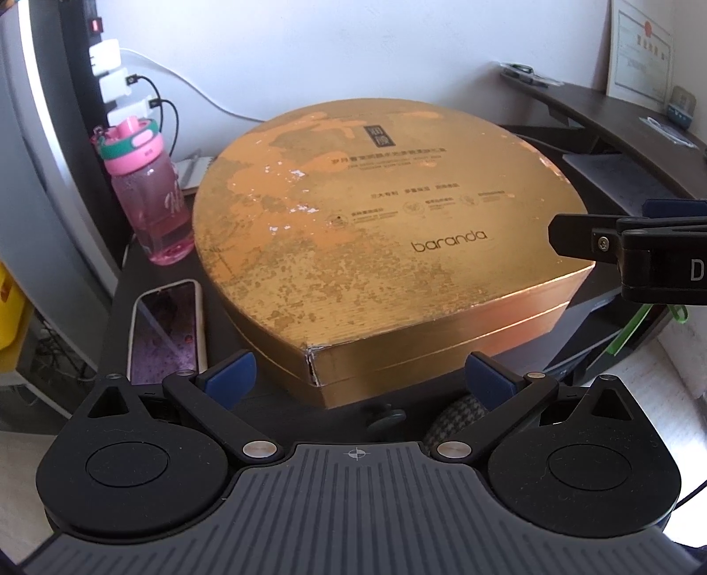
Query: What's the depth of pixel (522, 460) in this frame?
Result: 5.4 cm.
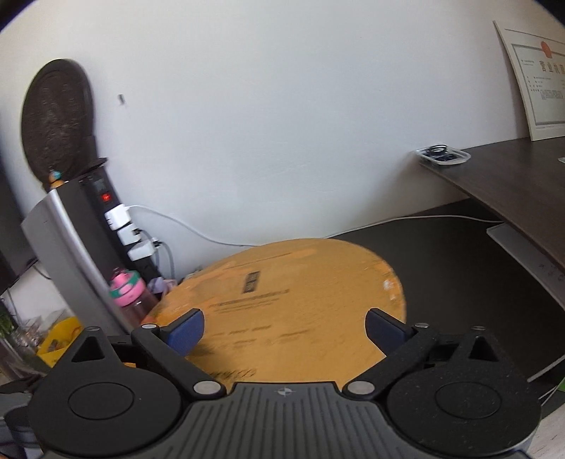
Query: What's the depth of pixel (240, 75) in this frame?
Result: 45.5 cm.
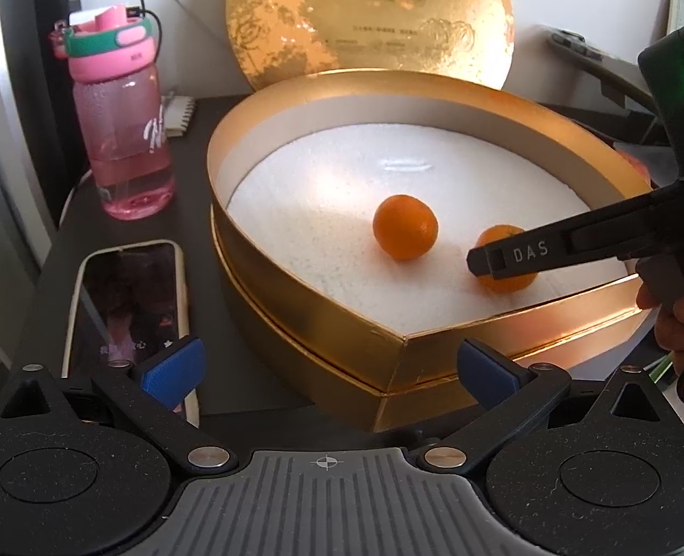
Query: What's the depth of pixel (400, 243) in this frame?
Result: 25.8 cm.
